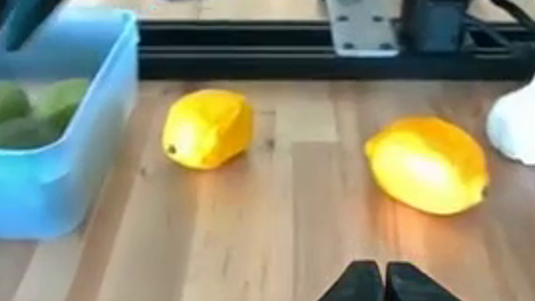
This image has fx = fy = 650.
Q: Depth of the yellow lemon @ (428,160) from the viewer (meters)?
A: About 0.377 m.
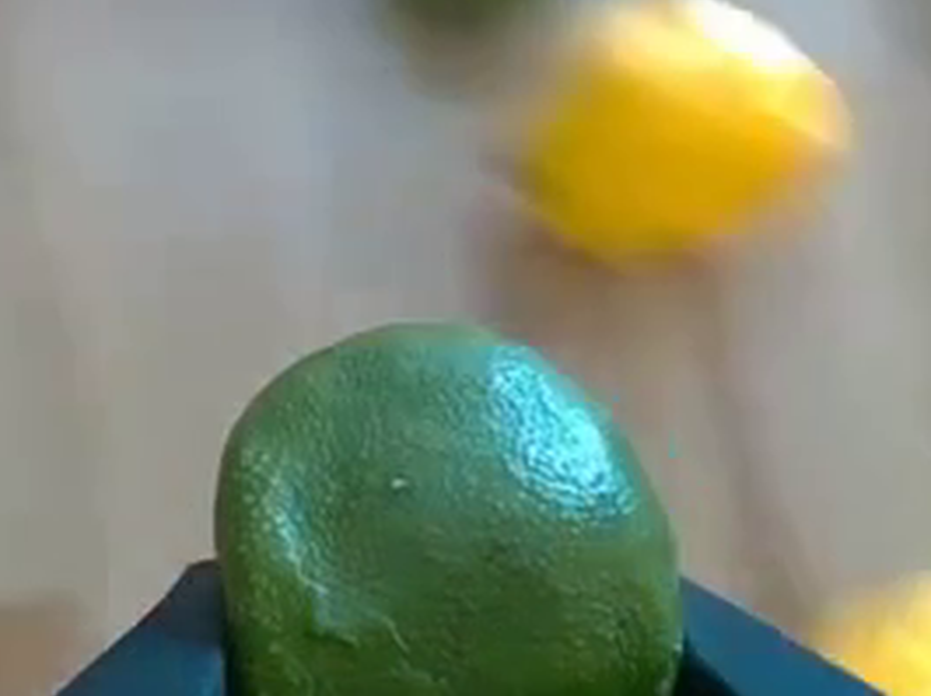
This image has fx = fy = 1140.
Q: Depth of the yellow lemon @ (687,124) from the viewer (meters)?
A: About 0.216 m.
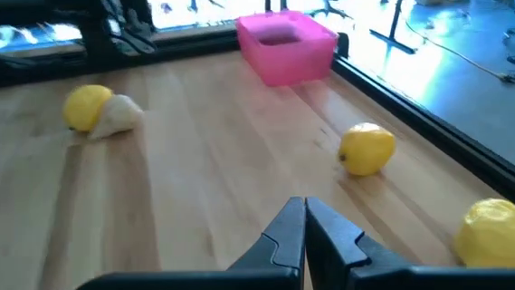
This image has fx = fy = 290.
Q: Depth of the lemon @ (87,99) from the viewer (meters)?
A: About 0.354 m.
